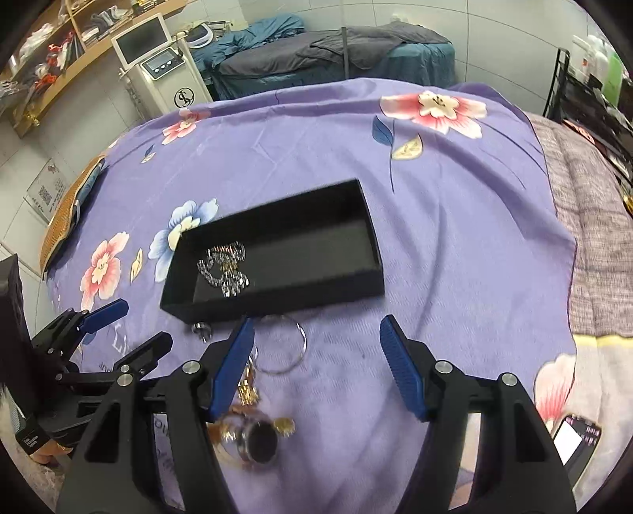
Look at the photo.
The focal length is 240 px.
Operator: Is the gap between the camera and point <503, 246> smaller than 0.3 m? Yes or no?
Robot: Yes.
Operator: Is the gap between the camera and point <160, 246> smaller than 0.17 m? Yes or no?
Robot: No.
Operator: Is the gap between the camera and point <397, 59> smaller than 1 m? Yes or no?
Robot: Yes.
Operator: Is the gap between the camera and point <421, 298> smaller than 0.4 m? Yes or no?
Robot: Yes.
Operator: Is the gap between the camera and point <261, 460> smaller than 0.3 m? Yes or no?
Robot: Yes.
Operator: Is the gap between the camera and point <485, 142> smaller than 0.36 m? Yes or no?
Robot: Yes.
